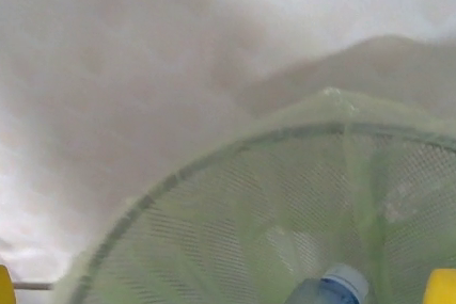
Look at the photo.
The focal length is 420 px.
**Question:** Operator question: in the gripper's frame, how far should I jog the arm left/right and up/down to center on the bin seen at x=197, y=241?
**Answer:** left: 0.6in; down: 4.6in

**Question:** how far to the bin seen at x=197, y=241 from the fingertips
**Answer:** about 7.7in

